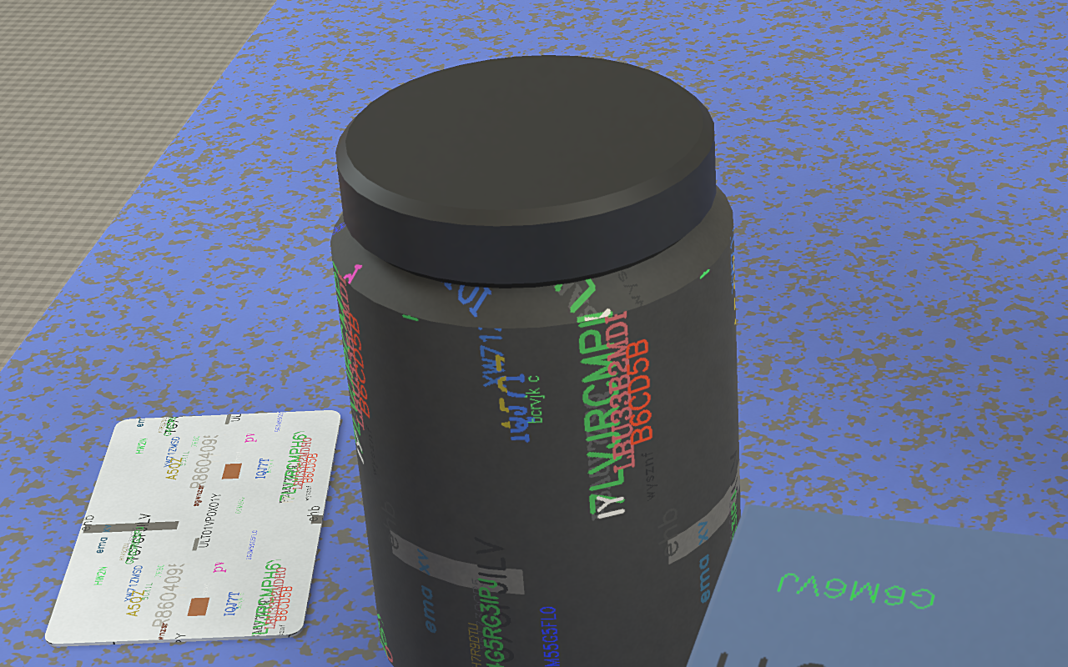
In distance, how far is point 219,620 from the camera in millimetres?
470

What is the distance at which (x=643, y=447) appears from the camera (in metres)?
0.40

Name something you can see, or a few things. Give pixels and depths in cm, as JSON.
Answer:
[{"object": "jar", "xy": [540, 363], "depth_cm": 38.5}]

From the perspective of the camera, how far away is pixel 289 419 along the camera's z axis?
1.757 feet

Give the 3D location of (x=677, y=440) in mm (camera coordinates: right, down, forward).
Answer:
(26, 19, 404)

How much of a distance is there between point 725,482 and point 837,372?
0.12m

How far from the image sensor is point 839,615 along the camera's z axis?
272 millimetres

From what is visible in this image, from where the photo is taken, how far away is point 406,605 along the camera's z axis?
427 millimetres

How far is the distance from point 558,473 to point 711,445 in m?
0.03

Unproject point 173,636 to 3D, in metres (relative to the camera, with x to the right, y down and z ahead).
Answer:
(-0.074, 0.062, 0.466)

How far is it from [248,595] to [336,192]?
190 mm

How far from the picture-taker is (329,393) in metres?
0.55

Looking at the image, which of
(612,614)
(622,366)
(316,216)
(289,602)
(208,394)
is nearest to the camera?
(622,366)

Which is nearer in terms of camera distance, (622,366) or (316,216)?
(622,366)

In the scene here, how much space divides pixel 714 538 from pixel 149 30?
2454 mm

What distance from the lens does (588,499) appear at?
0.40 meters

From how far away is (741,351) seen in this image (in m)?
0.55

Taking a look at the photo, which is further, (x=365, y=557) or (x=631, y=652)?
(x=365, y=557)
